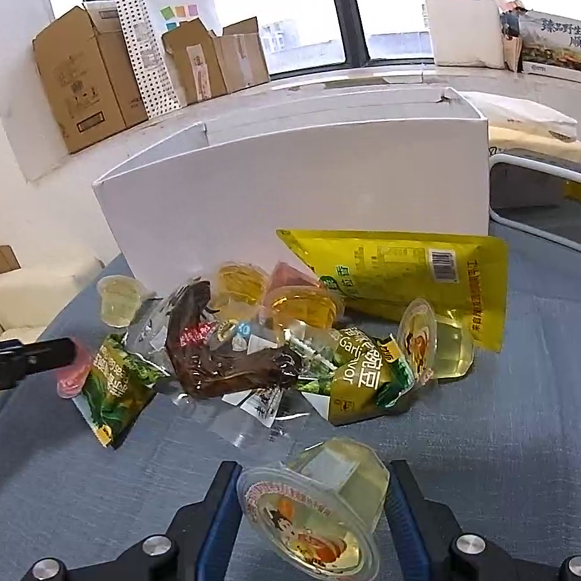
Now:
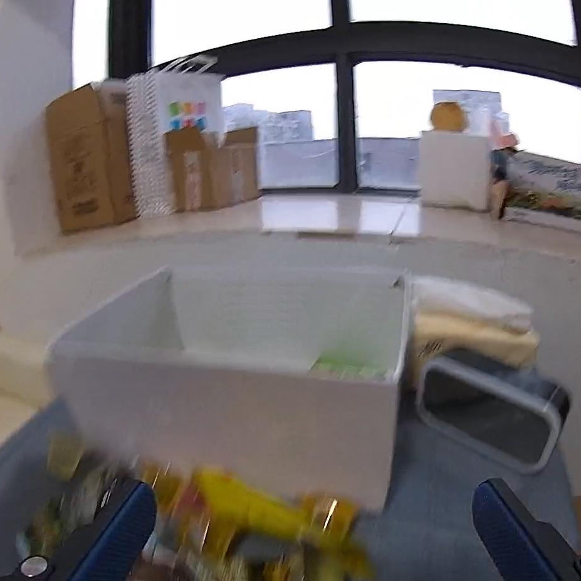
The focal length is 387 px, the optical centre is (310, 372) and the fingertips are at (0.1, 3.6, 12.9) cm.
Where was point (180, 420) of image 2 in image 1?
[252, 216]
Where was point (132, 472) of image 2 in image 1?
[205, 285]
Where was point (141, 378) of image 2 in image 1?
[206, 175]
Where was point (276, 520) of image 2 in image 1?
[386, 280]
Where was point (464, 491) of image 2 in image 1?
[553, 271]
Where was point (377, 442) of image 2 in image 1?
[478, 181]
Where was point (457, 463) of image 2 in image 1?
[537, 250]
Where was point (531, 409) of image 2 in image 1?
out of view
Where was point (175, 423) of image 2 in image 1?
[246, 221]
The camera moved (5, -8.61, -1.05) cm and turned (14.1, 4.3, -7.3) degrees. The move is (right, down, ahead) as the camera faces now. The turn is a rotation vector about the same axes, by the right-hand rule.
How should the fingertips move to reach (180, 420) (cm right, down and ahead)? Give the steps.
Same point in image 1: (252, 216)
Lens distortion: too large to triangulate
Depth by eye ≈ 26.6 cm
Right of the camera ≈ -9.3 cm
Down from the camera ≈ 3.5 cm
From the fingertips = (right, down, depth) - fingertips = (-9.3, 3.5, 26.6) - (0.1, 3.6, 12.9) = (-9.4, -0.1, 13.7) cm
Between the fingers? no
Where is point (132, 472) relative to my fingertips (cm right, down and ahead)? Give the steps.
Same point in image 1: (205, 285)
Lens distortion: too large to triangulate
Depth by eye ≈ 27.4 cm
Right of the camera ≈ -14.0 cm
Down from the camera ≈ 7.9 cm
From the fingertips = (right, down, depth) - fingertips = (-14.0, 7.9, 27.4) - (0.1, 3.6, 12.9) = (-14.1, 4.3, 14.5) cm
Between the fingers? no
